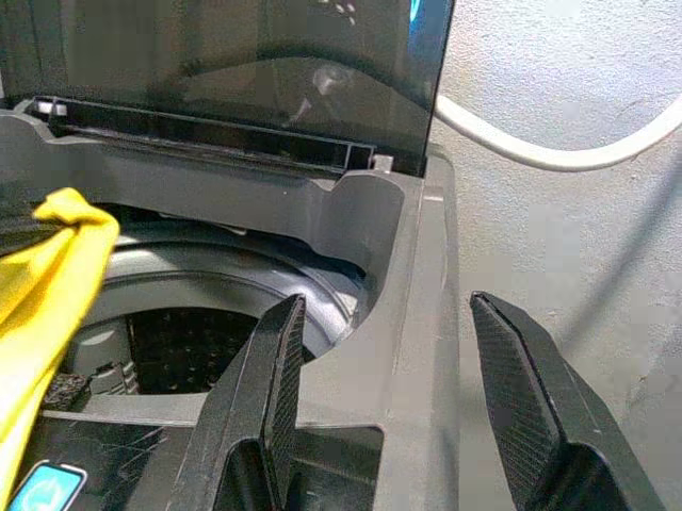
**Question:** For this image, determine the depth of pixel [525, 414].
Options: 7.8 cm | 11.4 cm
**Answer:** 7.8 cm

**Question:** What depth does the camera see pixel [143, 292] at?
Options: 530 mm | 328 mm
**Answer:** 530 mm

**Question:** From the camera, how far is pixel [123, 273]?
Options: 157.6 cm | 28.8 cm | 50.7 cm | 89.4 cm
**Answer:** 50.7 cm

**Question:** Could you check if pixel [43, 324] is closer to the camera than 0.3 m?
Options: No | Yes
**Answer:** Yes

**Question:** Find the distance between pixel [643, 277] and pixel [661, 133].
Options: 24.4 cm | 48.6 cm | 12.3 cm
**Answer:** 24.4 cm

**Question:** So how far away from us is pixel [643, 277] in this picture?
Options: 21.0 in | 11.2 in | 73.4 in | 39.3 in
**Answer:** 21.0 in

